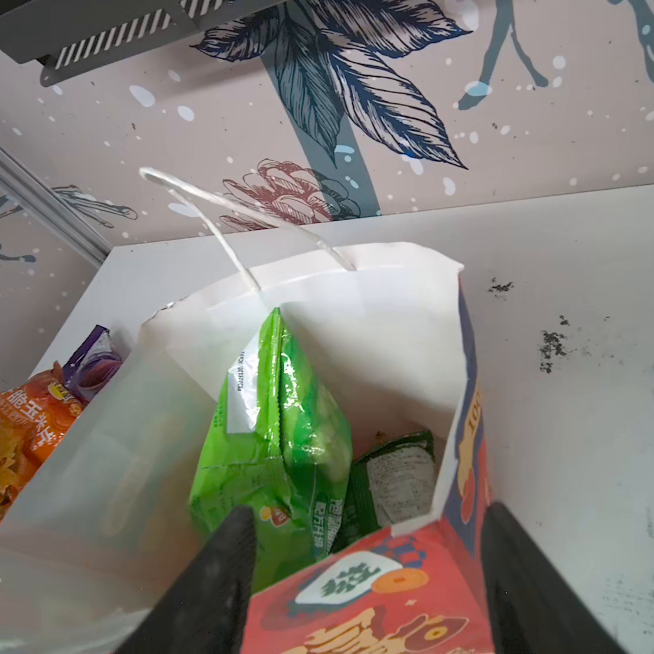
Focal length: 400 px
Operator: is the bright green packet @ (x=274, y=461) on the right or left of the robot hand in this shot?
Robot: left
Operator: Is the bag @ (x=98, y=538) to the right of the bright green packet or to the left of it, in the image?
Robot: left
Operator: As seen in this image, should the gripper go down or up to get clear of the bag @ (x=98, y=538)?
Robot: up
